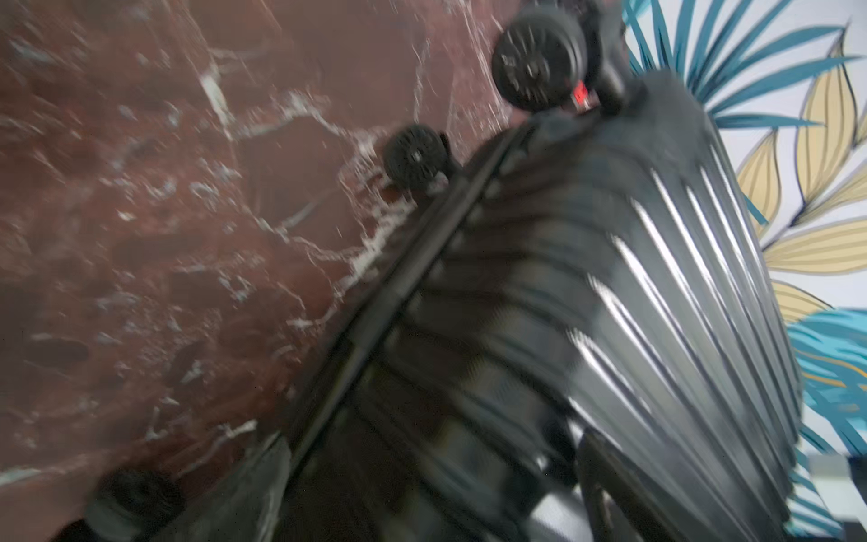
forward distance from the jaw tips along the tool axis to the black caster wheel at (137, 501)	5.0 centimetres
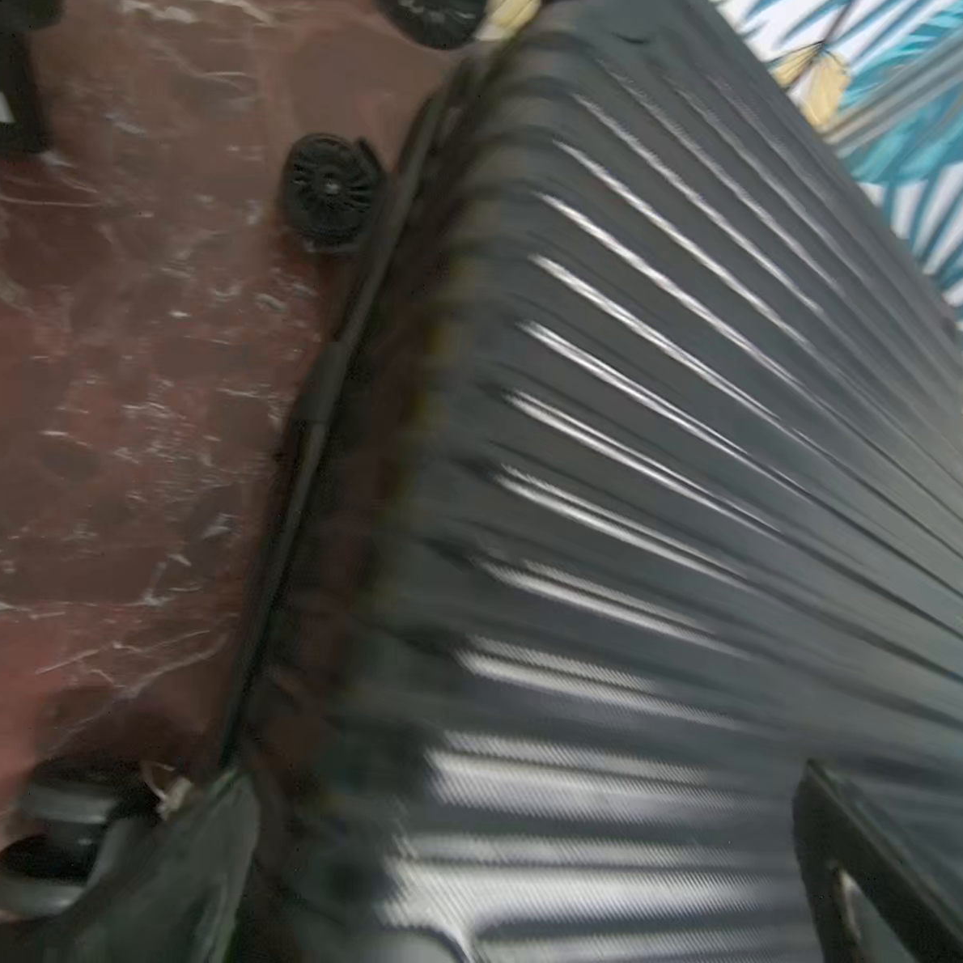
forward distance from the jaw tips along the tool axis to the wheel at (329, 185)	31.5 centimetres
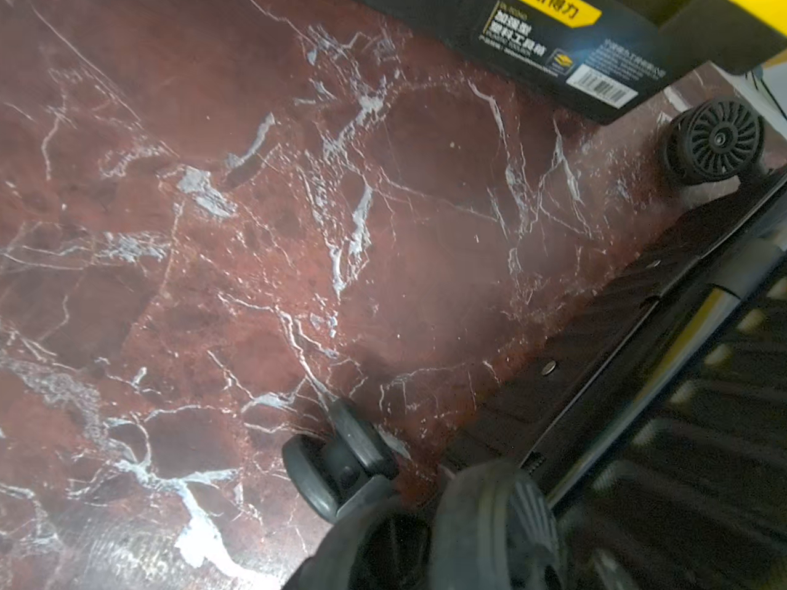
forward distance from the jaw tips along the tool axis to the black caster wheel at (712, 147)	26.5 centimetres
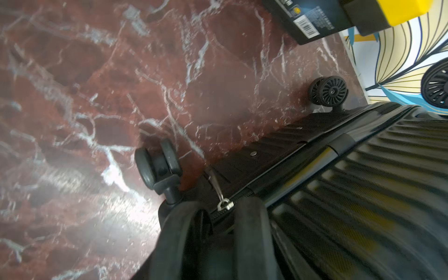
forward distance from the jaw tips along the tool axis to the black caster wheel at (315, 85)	26.2 centimetres
